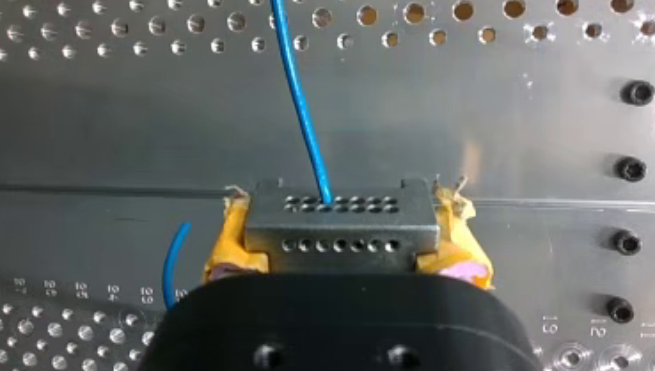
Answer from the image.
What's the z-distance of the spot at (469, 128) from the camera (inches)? 9.0 inches
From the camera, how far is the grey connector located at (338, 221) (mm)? 121 millimetres
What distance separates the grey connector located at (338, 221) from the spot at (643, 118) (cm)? 15.9 centimetres
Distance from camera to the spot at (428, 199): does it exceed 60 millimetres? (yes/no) yes
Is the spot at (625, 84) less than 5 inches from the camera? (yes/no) no
